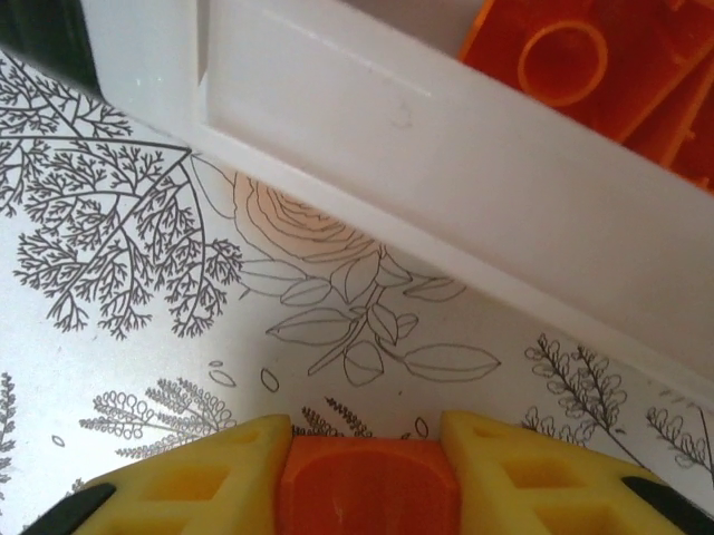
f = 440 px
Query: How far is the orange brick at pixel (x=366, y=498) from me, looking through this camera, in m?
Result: 0.080 m, roughly.
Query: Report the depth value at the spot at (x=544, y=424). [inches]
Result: I'd say 3.7 in.
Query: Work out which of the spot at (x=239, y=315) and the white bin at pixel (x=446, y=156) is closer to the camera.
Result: The white bin at pixel (x=446, y=156), it seems.
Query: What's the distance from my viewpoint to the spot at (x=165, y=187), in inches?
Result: Roughly 3.7 in from the viewpoint.
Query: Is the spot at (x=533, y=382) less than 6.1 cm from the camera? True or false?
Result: false
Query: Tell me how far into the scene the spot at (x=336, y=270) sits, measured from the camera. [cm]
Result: 9.3 cm.
